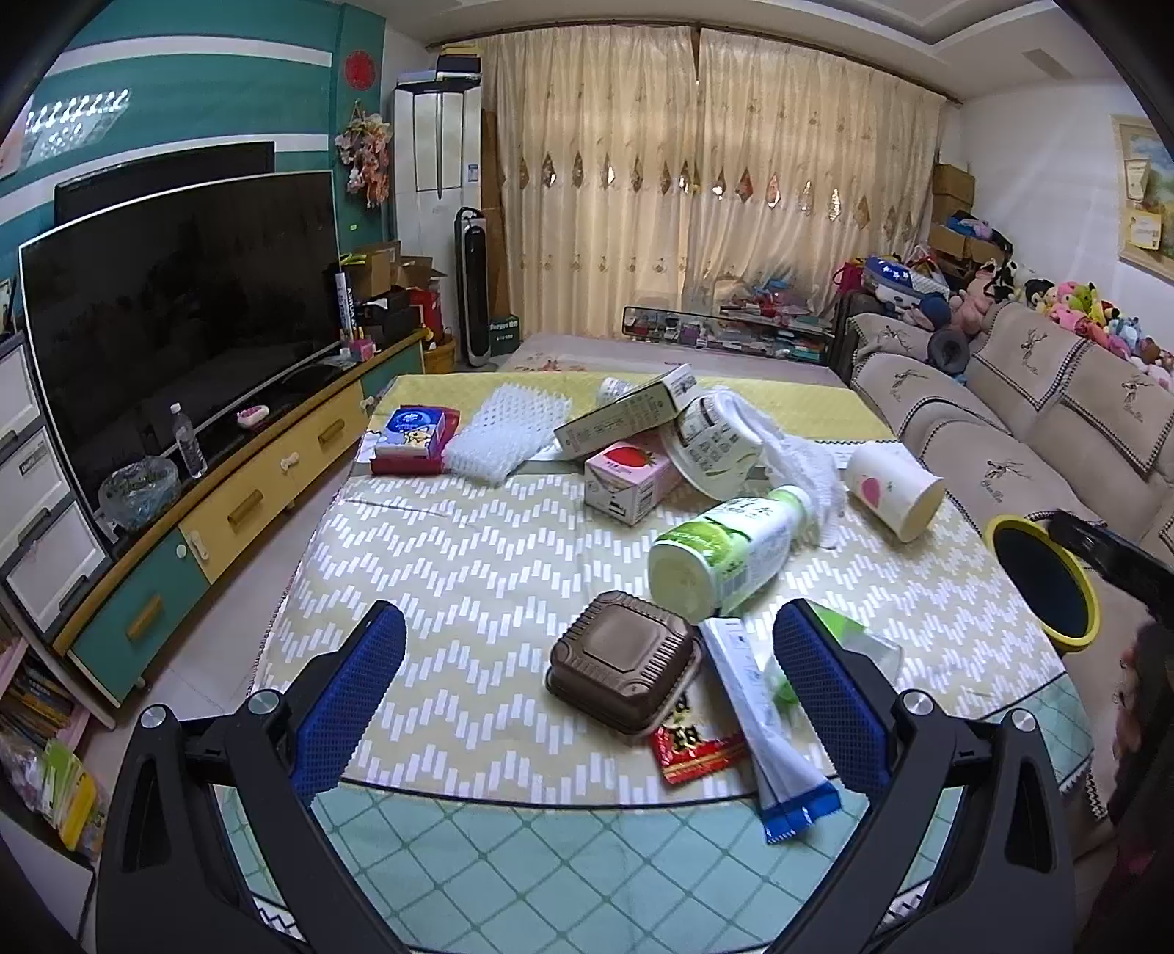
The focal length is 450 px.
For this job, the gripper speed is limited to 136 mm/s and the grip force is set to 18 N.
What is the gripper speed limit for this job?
The gripper speed limit is 136 mm/s.
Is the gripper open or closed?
The gripper is open, with its two jaws apart.
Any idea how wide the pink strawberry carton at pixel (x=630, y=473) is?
The pink strawberry carton at pixel (x=630, y=473): about 6.5 centimetres.
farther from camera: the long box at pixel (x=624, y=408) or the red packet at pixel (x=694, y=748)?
The long box sits farther back.
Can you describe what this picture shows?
A gripper with blue pads reaches over a cloth-covered surface scattered with packaging and containers, in a living room with a television, curtains and a sofa.
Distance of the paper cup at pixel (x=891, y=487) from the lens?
33.0 centimetres or so.
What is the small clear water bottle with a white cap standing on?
The TV cabinet
